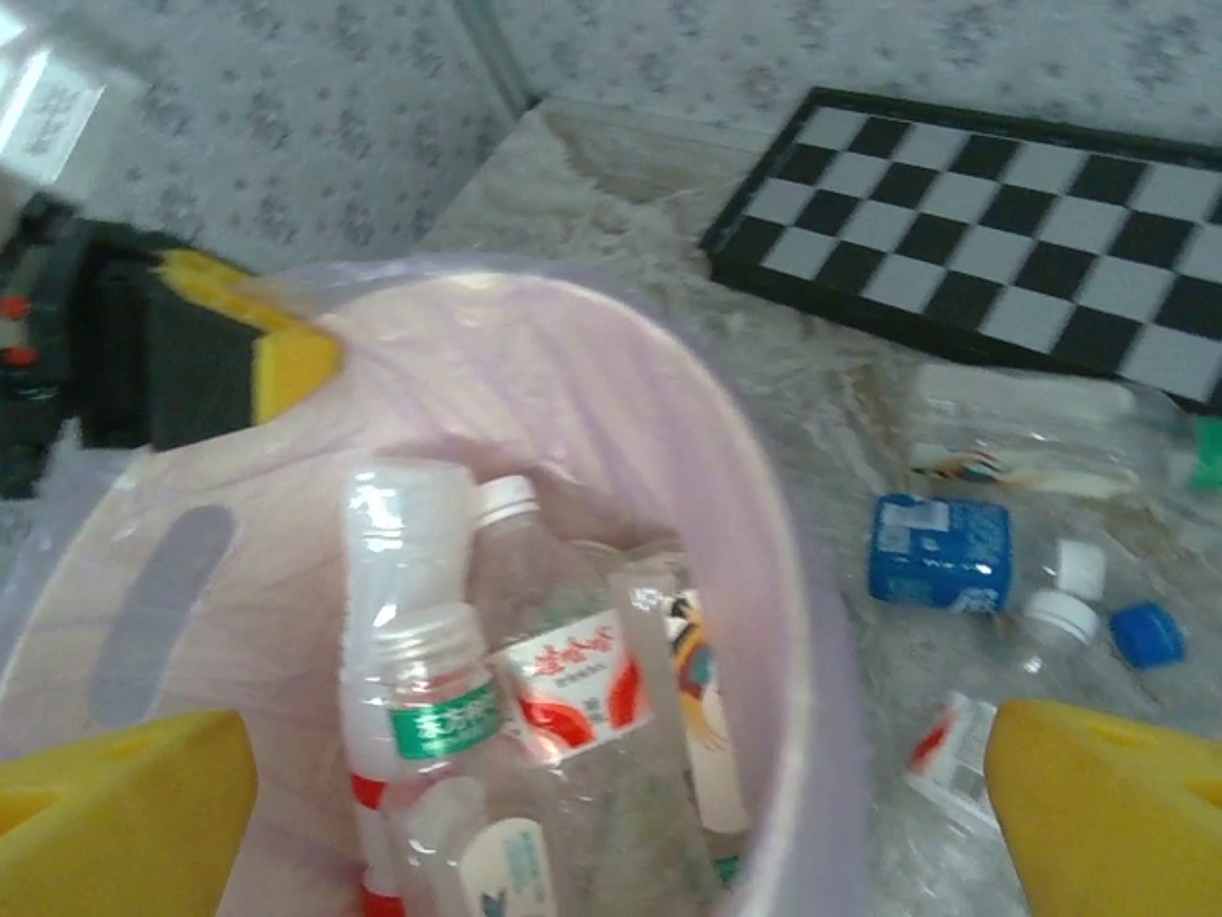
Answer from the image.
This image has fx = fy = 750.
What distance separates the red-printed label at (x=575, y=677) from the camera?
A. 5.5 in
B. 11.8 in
B.
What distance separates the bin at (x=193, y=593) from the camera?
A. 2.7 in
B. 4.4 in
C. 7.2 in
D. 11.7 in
D.
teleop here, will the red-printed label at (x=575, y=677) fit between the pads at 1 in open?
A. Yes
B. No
B.
